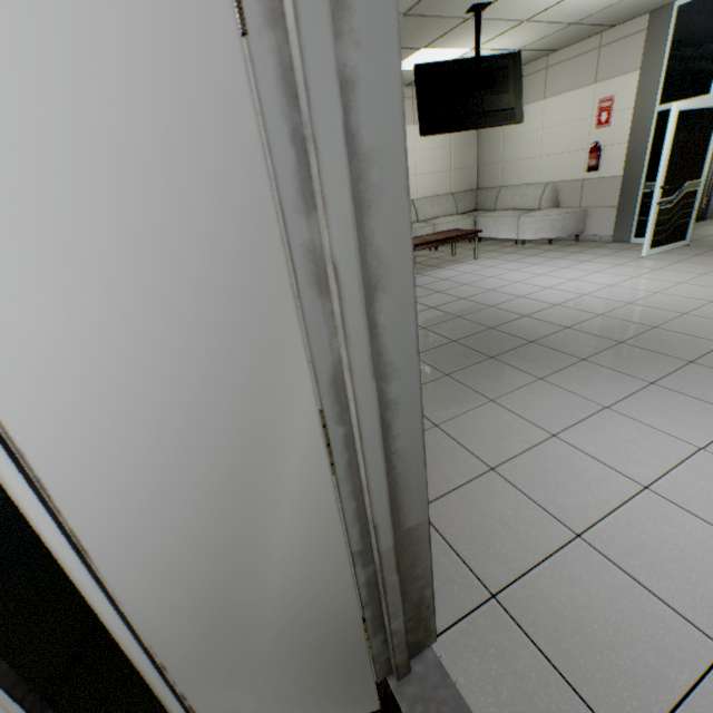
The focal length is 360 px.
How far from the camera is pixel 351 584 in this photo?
0.87 metres

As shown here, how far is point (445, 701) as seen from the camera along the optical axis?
114 cm

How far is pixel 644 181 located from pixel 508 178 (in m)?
2.85

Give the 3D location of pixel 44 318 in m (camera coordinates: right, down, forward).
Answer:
(-0.44, -0.05, 0.51)

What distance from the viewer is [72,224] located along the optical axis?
470 mm

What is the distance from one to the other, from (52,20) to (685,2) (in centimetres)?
810

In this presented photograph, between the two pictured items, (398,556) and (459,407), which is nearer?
(398,556)

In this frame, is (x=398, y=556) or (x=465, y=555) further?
(x=465, y=555)

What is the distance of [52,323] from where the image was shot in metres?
0.51

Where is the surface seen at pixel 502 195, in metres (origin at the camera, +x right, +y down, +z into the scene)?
(3.37, -3.70, 8.20)

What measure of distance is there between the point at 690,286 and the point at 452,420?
12.4 feet

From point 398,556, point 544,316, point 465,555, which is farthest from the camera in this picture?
point 544,316

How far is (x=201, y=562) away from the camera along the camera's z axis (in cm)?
74

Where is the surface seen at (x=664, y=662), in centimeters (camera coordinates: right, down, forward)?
(100, 99, 116)

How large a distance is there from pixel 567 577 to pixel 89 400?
174cm

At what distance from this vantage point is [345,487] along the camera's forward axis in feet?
2.76

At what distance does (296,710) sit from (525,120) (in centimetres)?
952

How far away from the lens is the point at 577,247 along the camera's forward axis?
6.59 meters

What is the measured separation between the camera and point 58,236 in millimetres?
472

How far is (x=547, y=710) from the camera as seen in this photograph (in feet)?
3.58

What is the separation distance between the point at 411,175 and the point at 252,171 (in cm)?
874

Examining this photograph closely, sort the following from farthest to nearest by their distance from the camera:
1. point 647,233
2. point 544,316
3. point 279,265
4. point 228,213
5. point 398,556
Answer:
point 647,233
point 544,316
point 398,556
point 279,265
point 228,213

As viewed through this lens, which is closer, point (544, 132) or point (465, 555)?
point (465, 555)
